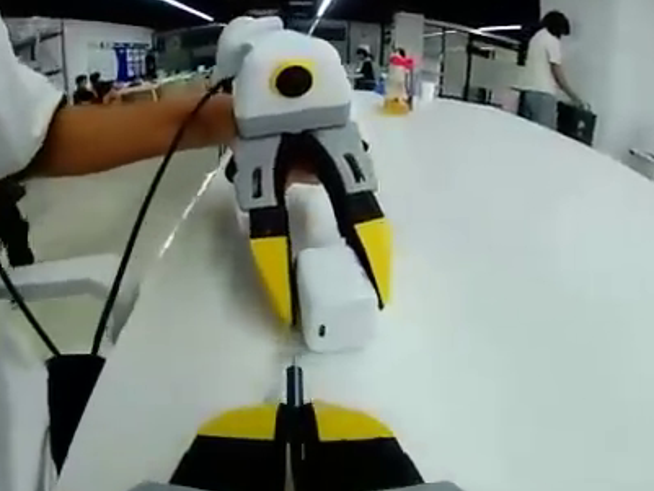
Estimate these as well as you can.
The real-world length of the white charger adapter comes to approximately 5.9 centimeters.
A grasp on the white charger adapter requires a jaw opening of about 3.9 centimeters.
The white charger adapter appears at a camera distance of 16.8 centimeters.
